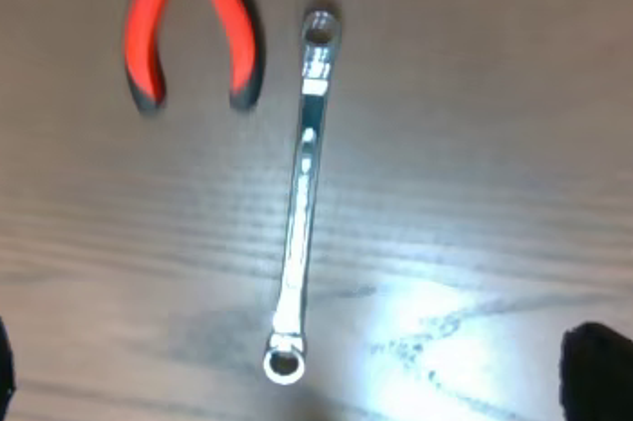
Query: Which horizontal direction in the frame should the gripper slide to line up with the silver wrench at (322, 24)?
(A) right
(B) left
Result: A
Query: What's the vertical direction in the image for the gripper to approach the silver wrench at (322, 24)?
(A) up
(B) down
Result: A
